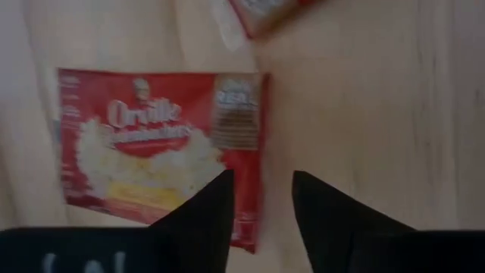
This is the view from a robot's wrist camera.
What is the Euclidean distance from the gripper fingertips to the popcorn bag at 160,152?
approximately 79 mm

